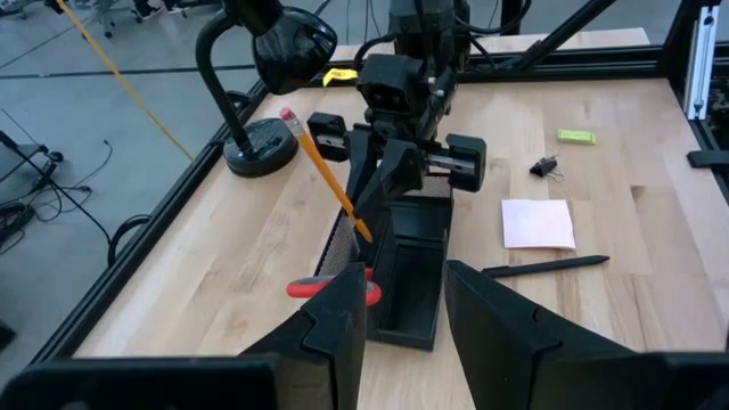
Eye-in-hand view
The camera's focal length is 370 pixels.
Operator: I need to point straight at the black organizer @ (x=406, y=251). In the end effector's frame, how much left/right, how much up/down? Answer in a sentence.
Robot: You'd move 3.3 centimetres right and 13.3 centimetres down.
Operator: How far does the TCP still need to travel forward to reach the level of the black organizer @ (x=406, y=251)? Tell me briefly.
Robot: Estimated 28.3 centimetres.
